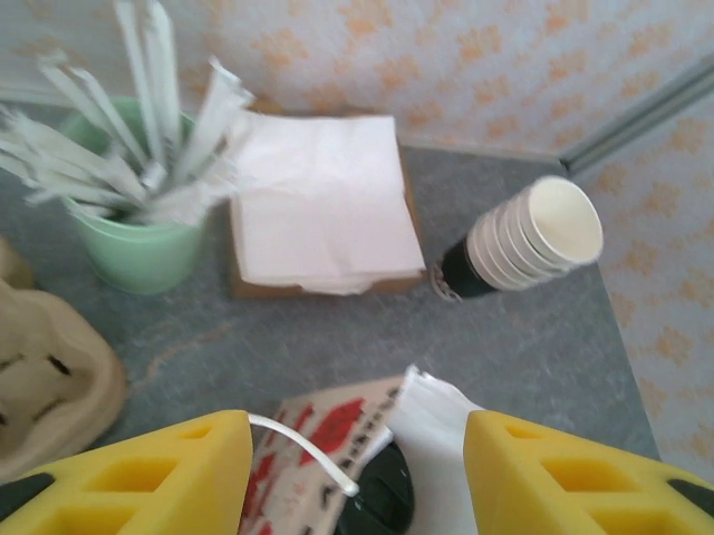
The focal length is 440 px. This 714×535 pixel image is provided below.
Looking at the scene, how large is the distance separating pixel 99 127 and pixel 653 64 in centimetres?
66.3

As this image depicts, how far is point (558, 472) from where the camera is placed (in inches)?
2.78

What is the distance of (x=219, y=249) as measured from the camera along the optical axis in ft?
1.527

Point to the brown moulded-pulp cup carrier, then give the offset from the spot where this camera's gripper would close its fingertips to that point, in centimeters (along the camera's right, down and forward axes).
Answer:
(51, 373), offset (-21.6, 4.1, 21.8)

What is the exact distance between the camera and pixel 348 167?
1.680 feet

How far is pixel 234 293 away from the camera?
1.442 ft

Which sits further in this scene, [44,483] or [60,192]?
[60,192]

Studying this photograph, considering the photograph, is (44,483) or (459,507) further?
(459,507)

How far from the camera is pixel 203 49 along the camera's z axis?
0.445 m

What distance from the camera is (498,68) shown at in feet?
1.781

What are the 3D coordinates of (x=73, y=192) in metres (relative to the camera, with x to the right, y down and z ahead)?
(-0.167, -0.046, 0.261)

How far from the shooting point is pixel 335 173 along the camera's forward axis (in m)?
0.504

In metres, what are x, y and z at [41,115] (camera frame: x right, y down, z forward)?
(-0.314, -0.155, 0.440)

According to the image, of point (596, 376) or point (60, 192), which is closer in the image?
point (60, 192)

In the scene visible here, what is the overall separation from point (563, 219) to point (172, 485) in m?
0.436

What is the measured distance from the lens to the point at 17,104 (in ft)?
1.433

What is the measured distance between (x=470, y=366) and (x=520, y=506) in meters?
0.499

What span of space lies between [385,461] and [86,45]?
0.462 meters
